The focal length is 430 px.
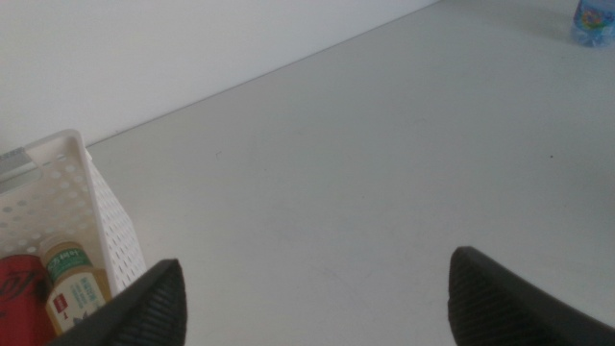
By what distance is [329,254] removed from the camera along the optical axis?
0.471 meters

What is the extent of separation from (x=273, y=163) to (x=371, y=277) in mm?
198

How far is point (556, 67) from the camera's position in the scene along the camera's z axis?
572 millimetres

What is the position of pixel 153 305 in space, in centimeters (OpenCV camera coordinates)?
(-3.4, 2.9, 9.6)

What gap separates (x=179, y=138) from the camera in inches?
24.34

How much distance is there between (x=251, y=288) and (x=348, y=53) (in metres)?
0.394

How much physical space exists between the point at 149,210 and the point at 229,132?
15.2cm

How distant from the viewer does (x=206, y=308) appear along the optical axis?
1.485ft

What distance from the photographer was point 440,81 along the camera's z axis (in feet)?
1.967

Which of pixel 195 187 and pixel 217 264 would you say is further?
pixel 195 187

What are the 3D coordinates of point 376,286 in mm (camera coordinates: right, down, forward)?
(70, 115, 440)

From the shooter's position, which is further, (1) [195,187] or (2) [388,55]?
(2) [388,55]

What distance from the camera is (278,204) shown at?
0.522 metres

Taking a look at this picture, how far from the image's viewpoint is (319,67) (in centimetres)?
66.4

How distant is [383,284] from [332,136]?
21.3 centimetres

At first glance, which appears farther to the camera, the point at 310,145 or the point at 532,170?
the point at 310,145

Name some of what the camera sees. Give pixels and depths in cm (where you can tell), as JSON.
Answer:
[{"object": "water bottle", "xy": [595, 19]}, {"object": "dustbin", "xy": [71, 183], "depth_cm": 46.0}, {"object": "red can", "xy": [20, 298], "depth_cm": 41.0}, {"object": "pale-yellow bottle", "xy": [74, 287], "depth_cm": 39.9}]

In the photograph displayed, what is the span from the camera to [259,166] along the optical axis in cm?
56.3
